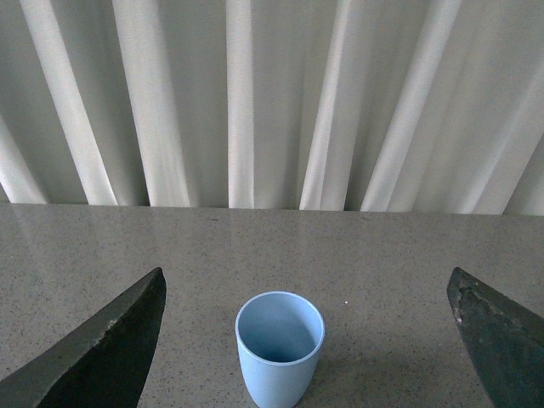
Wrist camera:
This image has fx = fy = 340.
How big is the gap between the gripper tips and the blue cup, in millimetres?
272 mm
